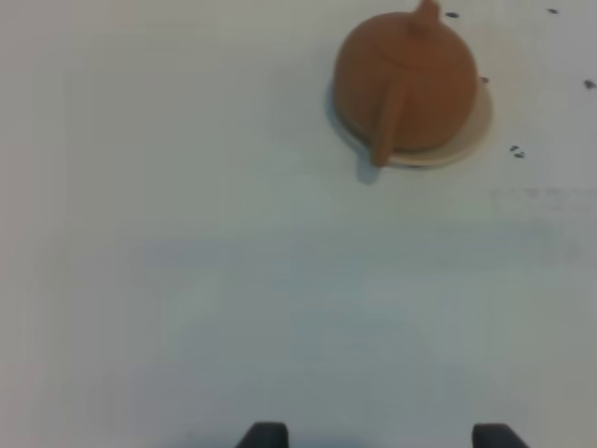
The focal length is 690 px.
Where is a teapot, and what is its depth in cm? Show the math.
Location: (405, 77)
Opposite edges: (335, 106), (474, 60)
Size in pixels = sqrt((474 - 335)^2 + (106 - 60)^2) = 146 px
Physical size ≈ 9.0 cm
Depth = focal length * physical size / size in pixels = 690 * 9.0 / 146 = 42.5 cm
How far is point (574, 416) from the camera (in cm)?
34.5
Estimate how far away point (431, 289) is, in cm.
38.0
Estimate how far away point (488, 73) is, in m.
0.473
